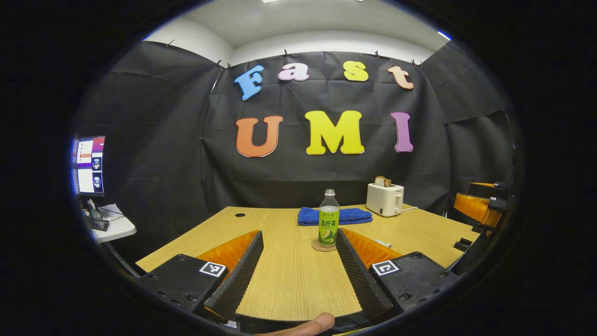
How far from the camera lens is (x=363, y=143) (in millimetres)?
796

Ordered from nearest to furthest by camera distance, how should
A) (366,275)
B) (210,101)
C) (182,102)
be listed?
(366,275), (182,102), (210,101)

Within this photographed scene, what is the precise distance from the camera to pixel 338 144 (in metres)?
0.80

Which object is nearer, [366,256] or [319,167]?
[366,256]

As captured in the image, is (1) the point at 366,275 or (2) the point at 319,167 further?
(2) the point at 319,167

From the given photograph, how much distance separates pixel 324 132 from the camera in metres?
0.81

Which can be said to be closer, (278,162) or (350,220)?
(350,220)

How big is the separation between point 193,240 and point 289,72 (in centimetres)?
120.2

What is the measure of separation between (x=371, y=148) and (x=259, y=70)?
3.365 ft

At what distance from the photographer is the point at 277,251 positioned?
37.9 centimetres

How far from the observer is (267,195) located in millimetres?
825

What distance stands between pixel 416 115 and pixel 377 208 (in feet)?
2.42

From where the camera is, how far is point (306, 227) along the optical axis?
1.826 feet

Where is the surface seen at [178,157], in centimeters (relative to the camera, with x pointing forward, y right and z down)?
(65.9, -69.0, -8.5)

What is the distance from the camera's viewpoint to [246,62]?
88.7 cm

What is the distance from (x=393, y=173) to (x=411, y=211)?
0.975 feet

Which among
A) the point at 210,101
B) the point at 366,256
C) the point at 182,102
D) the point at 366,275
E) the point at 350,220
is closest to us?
the point at 366,275

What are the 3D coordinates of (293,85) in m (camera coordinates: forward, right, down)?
(0.840, -0.030, -0.635)

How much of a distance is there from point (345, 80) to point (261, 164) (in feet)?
2.70

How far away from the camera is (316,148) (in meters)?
0.81

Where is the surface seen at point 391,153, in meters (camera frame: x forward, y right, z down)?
(0.777, 0.564, -0.111)

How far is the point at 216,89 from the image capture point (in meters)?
0.86

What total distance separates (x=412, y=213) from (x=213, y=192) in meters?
1.16
